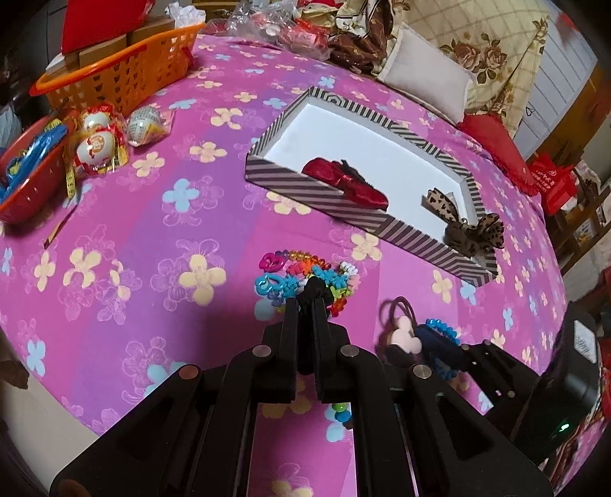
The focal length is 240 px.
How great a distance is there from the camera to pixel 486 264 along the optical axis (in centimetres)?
24.7

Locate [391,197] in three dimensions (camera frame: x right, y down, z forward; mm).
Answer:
(113, -67, 278)

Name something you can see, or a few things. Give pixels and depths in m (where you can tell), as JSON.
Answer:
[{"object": "pillow", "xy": [428, 77], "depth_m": 0.637}, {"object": "striped box", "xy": [317, 184], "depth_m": 0.205}, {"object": "red basket", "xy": [31, 180]}, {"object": "leopard bow", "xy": [474, 233], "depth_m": 0.263}, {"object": "red bow", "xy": [344, 180]}, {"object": "orange basket", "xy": [122, 73]}]

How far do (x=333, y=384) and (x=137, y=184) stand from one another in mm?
252

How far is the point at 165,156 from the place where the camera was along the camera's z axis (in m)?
0.222

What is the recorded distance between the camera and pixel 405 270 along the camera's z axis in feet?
0.758

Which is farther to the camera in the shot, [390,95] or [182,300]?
[390,95]

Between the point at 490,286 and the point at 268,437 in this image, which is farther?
the point at 490,286

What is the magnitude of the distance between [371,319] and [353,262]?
0.056 metres

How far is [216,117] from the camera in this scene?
0.264 m

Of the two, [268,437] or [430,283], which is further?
[430,283]

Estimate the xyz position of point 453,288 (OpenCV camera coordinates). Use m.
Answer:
(0.182, 0.046, 0.239)

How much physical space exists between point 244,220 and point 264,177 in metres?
0.046

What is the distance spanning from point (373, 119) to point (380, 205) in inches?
8.87

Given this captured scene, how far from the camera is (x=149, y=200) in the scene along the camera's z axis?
0.631 ft

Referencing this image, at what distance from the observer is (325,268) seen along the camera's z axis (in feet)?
0.650

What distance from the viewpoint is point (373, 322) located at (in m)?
0.194

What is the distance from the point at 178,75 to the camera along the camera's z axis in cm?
30.7
